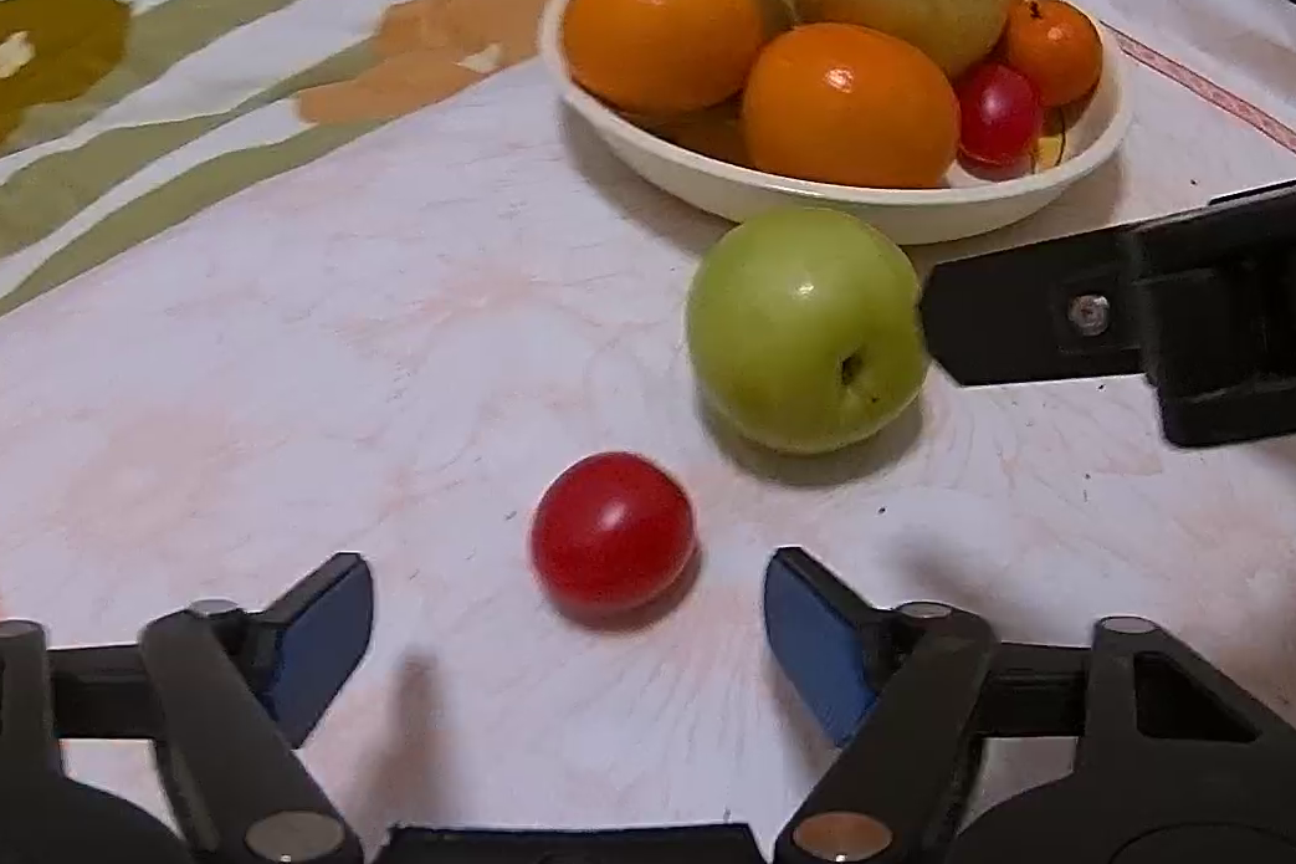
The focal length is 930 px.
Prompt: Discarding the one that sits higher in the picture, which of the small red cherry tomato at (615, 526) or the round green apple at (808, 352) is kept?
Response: the small red cherry tomato

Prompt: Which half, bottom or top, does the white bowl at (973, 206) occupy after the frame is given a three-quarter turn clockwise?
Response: top

